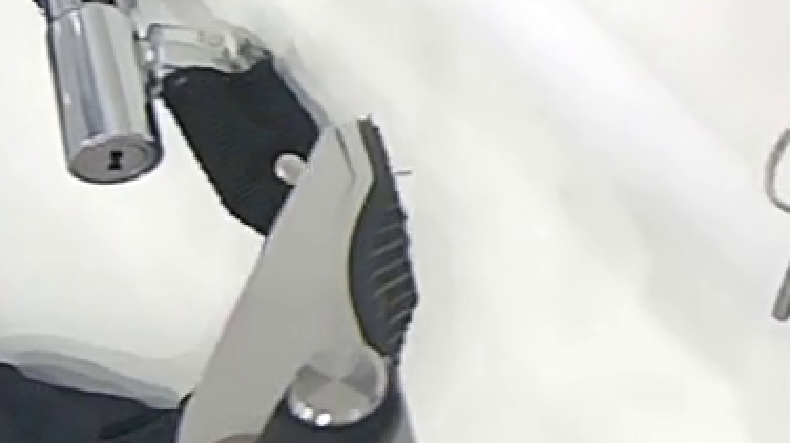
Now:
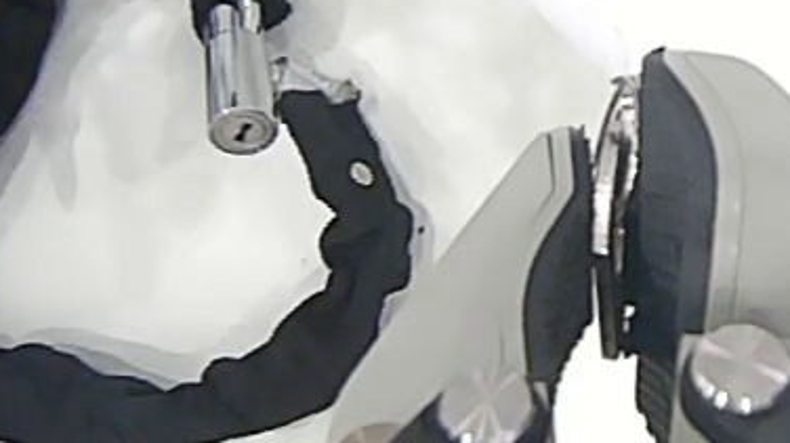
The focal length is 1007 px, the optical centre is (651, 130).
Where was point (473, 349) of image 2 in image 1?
moved
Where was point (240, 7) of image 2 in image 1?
out of view
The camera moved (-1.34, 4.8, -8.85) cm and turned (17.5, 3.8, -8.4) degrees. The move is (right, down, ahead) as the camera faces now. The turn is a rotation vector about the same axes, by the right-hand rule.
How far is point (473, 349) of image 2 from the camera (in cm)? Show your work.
In image 1: it moved, so can't triangulate
Depth by eye ≈ 9.2 cm
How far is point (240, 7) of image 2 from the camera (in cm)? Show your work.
In image 1: out of view, so can't triangulate
Depth by eye ≈ 29.8 cm
